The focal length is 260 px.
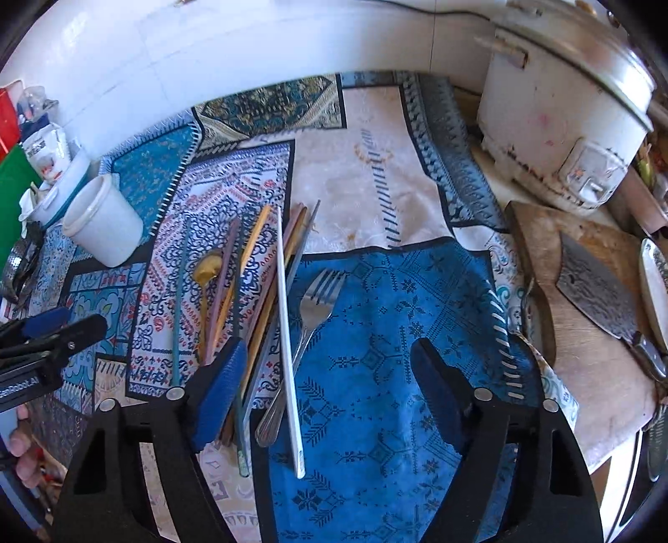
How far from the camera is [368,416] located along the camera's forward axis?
16.9 centimetres

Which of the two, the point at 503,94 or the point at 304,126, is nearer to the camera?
the point at 503,94

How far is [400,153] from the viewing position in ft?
0.979

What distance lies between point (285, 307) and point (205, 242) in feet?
0.421

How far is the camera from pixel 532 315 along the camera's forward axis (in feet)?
0.610

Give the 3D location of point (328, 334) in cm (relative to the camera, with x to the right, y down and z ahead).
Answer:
(0.1, 4.6, 20.2)

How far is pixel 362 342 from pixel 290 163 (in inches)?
9.13

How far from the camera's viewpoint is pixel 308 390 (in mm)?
182

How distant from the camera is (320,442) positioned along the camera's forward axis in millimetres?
163

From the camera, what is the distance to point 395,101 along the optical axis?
1.042 feet

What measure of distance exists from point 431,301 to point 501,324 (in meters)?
0.065

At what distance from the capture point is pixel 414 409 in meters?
0.168

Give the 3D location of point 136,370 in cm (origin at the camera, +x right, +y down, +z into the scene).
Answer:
(-19.2, 9.5, 19.5)

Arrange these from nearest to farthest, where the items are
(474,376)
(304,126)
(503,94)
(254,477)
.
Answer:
(254,477)
(474,376)
(503,94)
(304,126)

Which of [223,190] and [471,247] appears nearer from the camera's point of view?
[471,247]

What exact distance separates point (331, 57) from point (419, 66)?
0.458 ft

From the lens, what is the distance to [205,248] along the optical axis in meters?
0.252

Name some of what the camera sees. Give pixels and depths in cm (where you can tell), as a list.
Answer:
- wooden cutting board [585, 368]
- cup [104, 221]
- fork [313, 309]: 19.8 cm
- white rice cooker [555, 117]
- cleaver [597, 287]
